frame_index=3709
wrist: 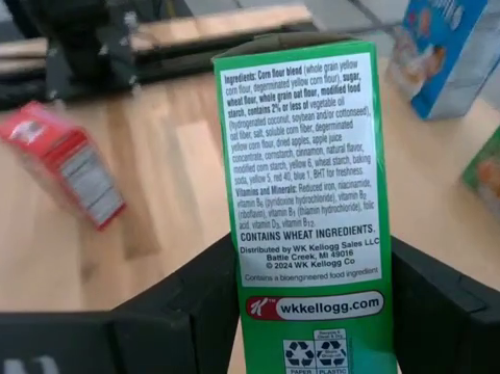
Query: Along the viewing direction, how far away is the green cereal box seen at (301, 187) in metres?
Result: 0.083 m.
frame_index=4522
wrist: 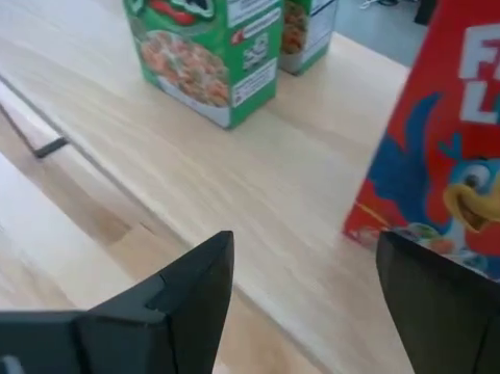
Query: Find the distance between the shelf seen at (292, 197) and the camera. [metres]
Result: 0.167 m.
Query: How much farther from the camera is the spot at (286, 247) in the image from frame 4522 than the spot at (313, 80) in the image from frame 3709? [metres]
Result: 0.069 m.
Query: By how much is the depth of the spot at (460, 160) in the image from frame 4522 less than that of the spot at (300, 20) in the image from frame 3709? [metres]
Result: 0.541 m.
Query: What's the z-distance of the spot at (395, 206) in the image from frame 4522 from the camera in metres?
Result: 0.124 m.
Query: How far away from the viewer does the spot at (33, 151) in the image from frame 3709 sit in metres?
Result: 0.294 m.
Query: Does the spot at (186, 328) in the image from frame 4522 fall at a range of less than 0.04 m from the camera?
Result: Nope.
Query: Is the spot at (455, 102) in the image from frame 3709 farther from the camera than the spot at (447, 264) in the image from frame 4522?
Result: Yep.
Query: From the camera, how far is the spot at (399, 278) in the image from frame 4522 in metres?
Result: 0.086 m.
